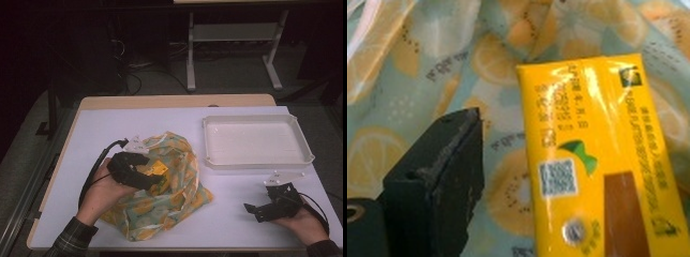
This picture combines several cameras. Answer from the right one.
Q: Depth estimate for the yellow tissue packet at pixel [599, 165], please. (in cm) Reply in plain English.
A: The camera sees the yellow tissue packet at pixel [599, 165] at a depth of 12.1 cm.
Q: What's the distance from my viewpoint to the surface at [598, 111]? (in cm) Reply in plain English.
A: Looking through the camera, the surface at [598, 111] is about 12.7 cm away.
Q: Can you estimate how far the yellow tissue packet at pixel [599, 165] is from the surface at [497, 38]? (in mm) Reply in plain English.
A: The real-world distance between the surface at [497, 38] and the yellow tissue packet at pixel [599, 165] is approximately 124 mm.
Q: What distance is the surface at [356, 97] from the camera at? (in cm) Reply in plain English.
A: Relative to the camera, the surface at [356, 97] sits at a depth of 12.6 cm.
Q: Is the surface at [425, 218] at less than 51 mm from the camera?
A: no
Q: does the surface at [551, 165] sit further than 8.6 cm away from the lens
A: yes
